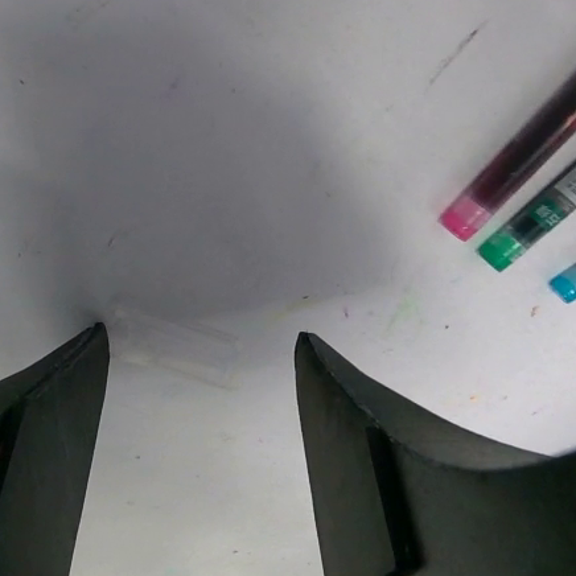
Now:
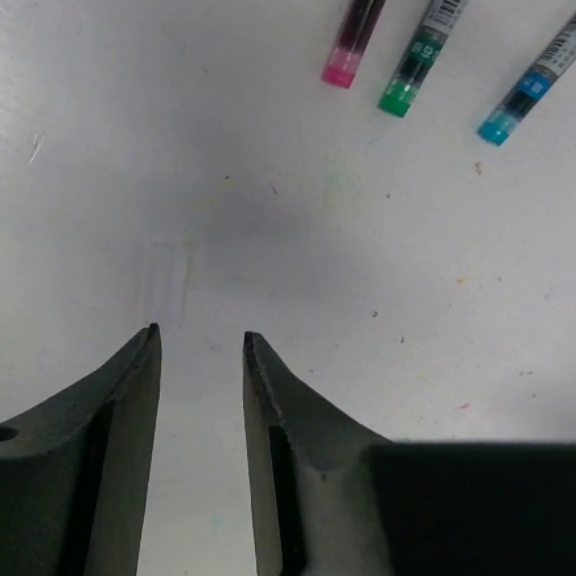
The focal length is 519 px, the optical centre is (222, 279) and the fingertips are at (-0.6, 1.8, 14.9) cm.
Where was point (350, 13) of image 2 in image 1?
[496, 170]
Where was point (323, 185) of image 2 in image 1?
[393, 312]
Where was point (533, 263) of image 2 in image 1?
[537, 388]
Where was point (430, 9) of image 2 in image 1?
[566, 176]
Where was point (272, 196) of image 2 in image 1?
[342, 317]
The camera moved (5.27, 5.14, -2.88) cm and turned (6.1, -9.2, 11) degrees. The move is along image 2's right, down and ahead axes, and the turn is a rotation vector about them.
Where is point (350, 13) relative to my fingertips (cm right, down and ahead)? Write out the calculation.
Match in image 1: (496, 170)
Lens distortion: small
Without the rotation = (496, 170) rotated by (-6.1, 9.2, -11) degrees = (581, 156)
Shift in x = 581 - 350 = 231 px
Pixels from centre = 581 - 222 = 359 px
Depth = (focal length * move right - pixels from centre * move ahead) / shift = (519 * 5.27 - 359 * (-2.88)) / 231 = (2735.13 - (-1033.92)) / 231 = 3769.05 / 231 = 16.3 cm
Right of the camera = (x - centre x) * depth / focal length = (350 - 222) * 16.3 / 519 = 4.0 cm
Down from the camera = (y - centre y) * depth / focal length = (13 - 279) * 16.3 / 519 = -8.4 cm
Offset = (right, down, depth) - fingertips = (4.0, -8.4, 16.3) - (-0.6, 1.8, 14.9) = (4.6, -10.2, 1.4) cm
Is that point where the fingertips would close? no
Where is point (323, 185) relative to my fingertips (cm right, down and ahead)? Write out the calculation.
Match in image 1: (393, 312)
Lens distortion: small
Without the rotation = (393, 312) rotated by (-6.1, 9.2, -11) degrees = (502, 328)
Shift in x = 502 - 323 = 179 px
Pixels from centre = 502 - 222 = 280 px
Depth = (focal length * move right - pixels from centre * move ahead) / shift = (519 * 5.27 - 280 * (-2.88)) / 179 = (2735.13 - (-806.4)) / 179 = 3541.53 / 179 = 19.8 cm
Right of the camera = (x - centre x) * depth / focal length = (323 - 222) * 19.8 / 519 = 3.9 cm
Down from the camera = (y - centre y) * depth / focal length = (185 - 279) * 19.8 / 519 = -3.6 cm
Offset = (right, down, depth) - fingertips = (3.9, -3.6, 19.8) - (-0.6, 1.8, 14.9) = (4.5, -5.4, 4.9) cm
Is that point where the fingertips would close? no
